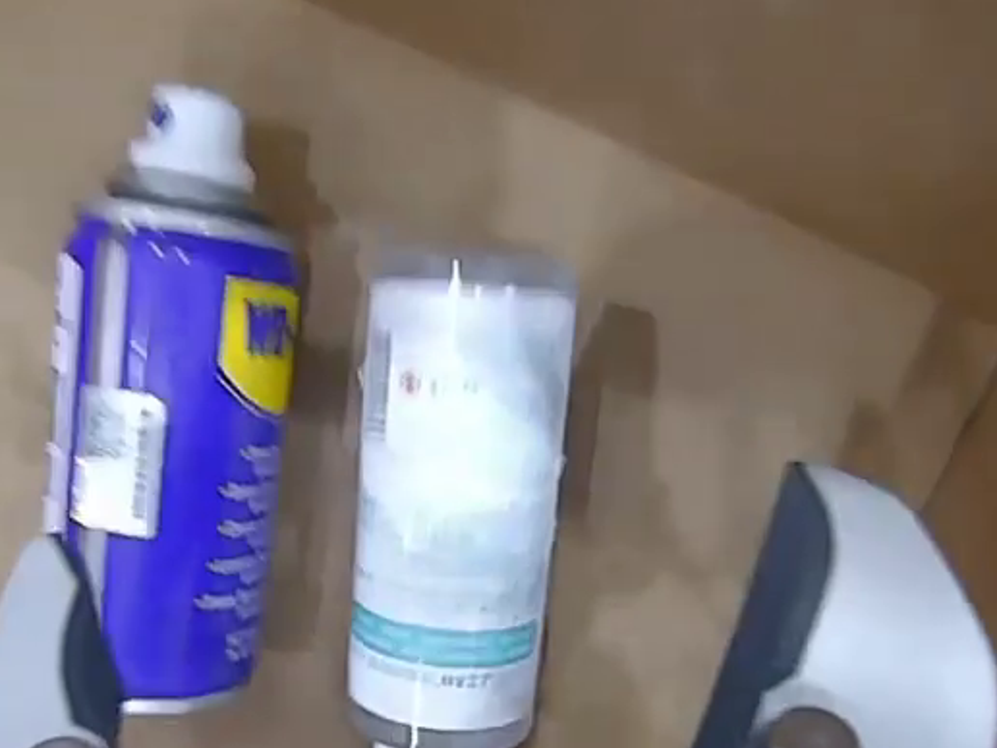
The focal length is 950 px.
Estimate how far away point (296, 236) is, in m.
0.20
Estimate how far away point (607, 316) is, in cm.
20.4
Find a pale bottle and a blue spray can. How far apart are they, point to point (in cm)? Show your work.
Pale bottle: at (460, 505), depth ≈ 16.9 cm
Blue spray can: at (176, 462), depth ≈ 17.5 cm
Offset in the image plane ≈ 5.3 cm
Depth offset = 17.5 - 16.9 = 0.6 cm
Straight-line distance = √(offset in the image plane² + depth offset²) = √(5.3² + 0.6²) = 5.3 cm
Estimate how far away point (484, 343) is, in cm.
16.2
